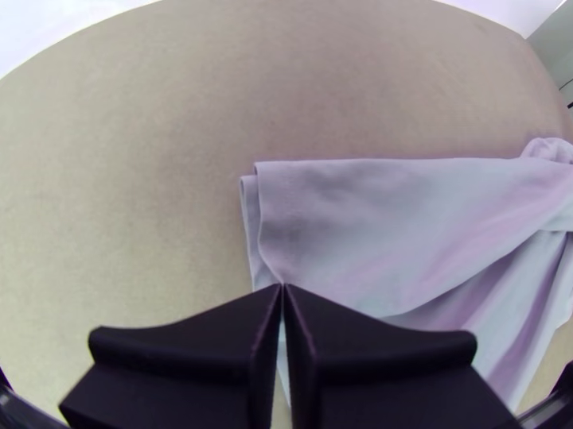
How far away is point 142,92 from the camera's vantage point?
13.9cm

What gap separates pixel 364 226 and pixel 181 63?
151 mm

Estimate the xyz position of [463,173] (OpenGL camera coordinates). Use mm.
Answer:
(122, 29, -160)

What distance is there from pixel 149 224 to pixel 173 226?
13 mm

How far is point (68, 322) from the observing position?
0.338 feet

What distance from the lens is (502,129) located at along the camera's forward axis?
0.205 metres

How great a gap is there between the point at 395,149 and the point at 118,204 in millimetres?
166

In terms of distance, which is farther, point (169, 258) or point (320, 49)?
point (320, 49)

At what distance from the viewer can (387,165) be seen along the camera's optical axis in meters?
0.148

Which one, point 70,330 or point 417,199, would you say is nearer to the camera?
point 70,330

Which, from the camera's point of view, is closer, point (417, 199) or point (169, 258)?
point (169, 258)

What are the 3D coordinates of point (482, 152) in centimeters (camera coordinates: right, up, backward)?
(16.7, 5.4, -18.7)

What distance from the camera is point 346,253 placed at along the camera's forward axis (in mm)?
138

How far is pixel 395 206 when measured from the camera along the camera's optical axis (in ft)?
0.481

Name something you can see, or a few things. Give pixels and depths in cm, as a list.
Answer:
- t-shirt (388,214): 14.5 cm

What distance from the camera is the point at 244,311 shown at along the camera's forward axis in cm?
7.0

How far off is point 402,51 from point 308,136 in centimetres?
13.9

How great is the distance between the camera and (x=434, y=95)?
188mm
